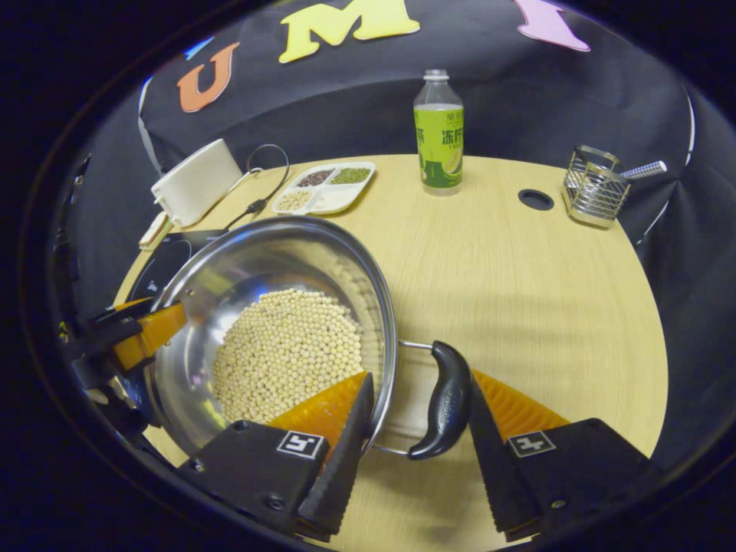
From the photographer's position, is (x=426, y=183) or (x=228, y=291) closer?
(x=228, y=291)

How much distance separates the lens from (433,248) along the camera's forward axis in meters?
0.277

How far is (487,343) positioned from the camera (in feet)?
0.627

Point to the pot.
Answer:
[267, 261]

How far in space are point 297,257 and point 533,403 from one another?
0.241m

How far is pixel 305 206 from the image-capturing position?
0.364 metres

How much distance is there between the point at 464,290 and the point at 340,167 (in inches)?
14.08

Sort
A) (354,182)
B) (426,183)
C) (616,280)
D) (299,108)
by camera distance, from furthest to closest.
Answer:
1. (299,108)
2. (354,182)
3. (426,183)
4. (616,280)

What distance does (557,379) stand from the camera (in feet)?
0.486

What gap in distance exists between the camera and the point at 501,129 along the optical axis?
1.362 ft

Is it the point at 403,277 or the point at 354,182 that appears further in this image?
the point at 354,182

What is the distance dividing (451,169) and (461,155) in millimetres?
28

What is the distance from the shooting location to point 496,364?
0.579 ft

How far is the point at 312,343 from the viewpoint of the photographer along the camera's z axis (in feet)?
0.750

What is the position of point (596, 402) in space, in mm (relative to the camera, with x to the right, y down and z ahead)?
(194, 130, 118)

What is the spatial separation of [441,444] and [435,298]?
162 millimetres

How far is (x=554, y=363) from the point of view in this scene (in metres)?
0.159

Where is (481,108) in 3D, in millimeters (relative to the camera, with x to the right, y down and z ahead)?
(227, -432, 387)
